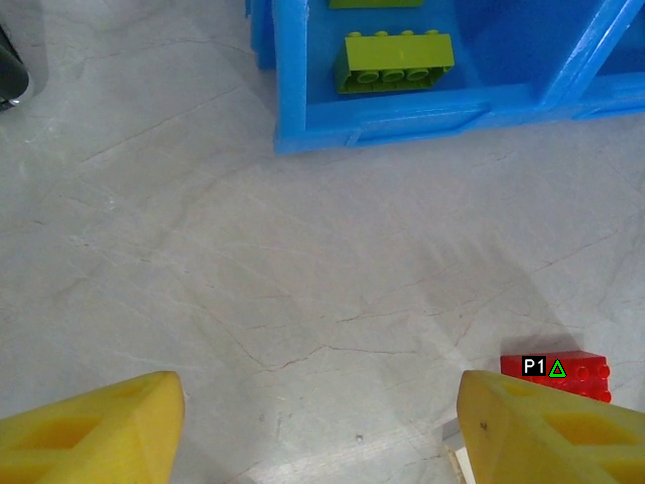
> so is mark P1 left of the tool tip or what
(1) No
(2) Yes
(1)
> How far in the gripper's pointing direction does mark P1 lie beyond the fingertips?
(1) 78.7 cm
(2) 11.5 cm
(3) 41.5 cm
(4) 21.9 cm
(2)
